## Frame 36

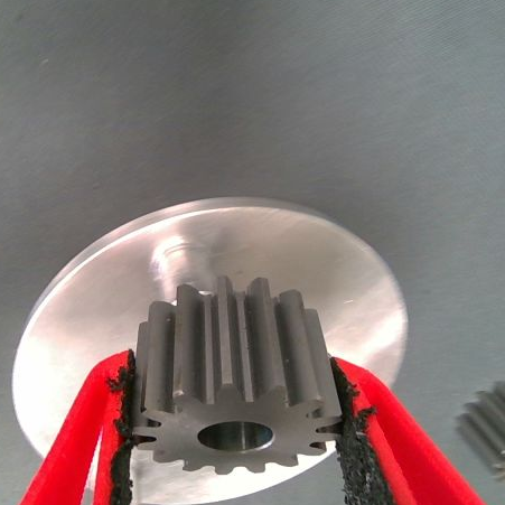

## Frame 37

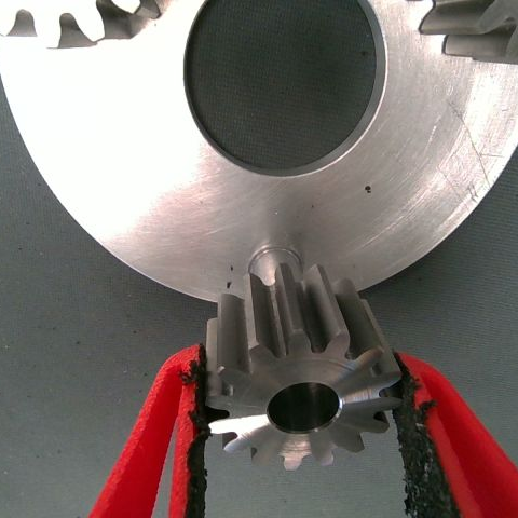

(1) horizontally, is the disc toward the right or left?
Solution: left
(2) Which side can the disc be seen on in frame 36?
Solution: left
